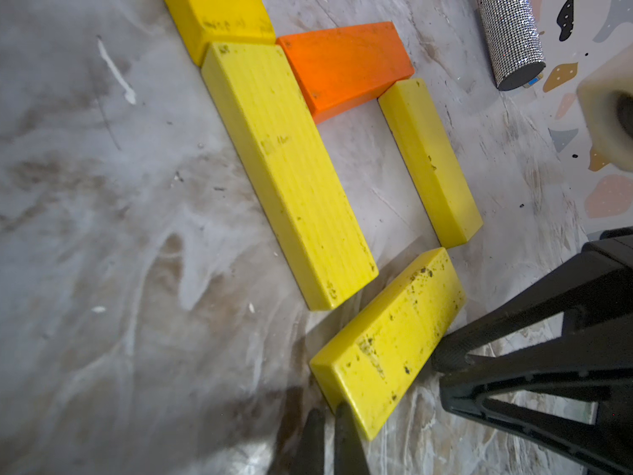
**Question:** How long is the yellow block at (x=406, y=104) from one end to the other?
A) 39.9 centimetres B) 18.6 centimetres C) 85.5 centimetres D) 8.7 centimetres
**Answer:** D

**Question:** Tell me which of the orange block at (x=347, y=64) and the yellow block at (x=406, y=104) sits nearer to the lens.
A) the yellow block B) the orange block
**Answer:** B

